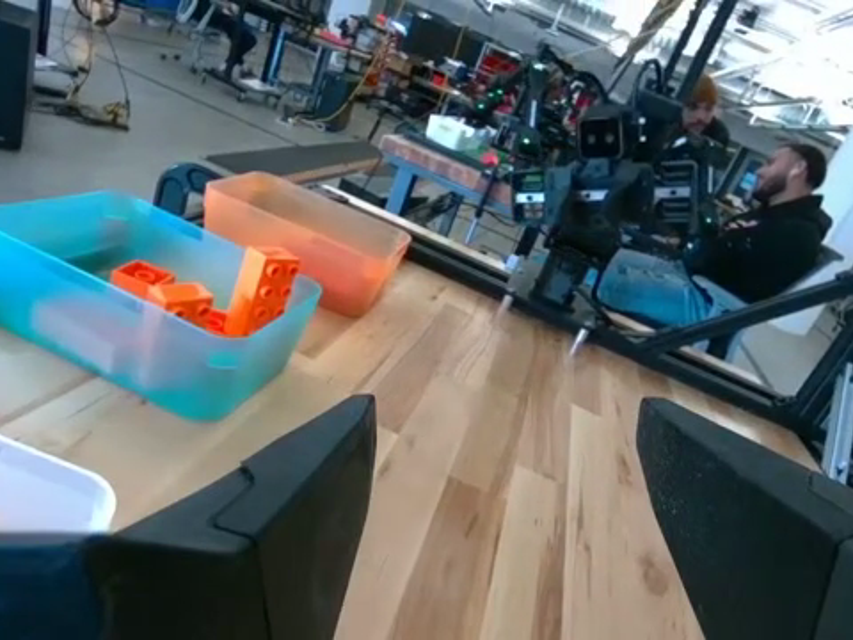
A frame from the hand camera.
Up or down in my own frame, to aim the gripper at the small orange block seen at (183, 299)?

It's down in the gripper's frame.

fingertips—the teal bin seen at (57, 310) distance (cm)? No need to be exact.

approx 34 centimeters

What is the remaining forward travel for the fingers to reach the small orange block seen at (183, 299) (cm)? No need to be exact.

It's 23 centimeters.

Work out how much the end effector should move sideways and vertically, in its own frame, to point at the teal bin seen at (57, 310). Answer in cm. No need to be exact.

Go 25 centimeters left and 5 centimeters down.

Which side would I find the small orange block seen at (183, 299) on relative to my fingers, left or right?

Left!

